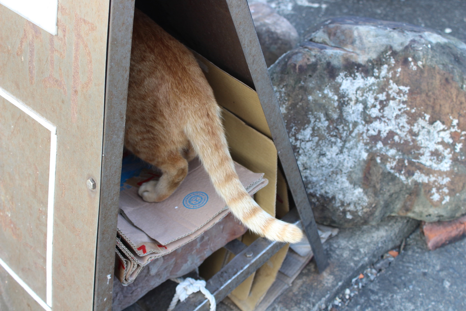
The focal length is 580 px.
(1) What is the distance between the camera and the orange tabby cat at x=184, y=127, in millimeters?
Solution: 1009 millimeters or so.
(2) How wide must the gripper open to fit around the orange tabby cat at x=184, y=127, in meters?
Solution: roughly 0.161 meters
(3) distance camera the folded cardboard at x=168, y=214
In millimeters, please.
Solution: 1045 millimeters or so.
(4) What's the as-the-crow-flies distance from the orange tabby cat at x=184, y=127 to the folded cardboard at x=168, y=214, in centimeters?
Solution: I'd say 16.1 centimeters.
